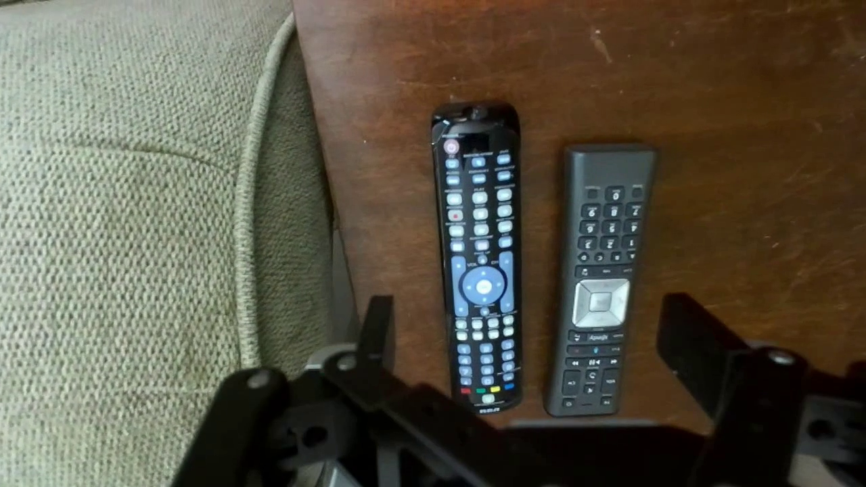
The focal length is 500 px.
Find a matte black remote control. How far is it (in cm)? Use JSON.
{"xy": [476, 127], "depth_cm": 26.7}
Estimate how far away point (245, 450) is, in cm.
8.4
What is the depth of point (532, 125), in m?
0.29
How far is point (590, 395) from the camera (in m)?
0.34
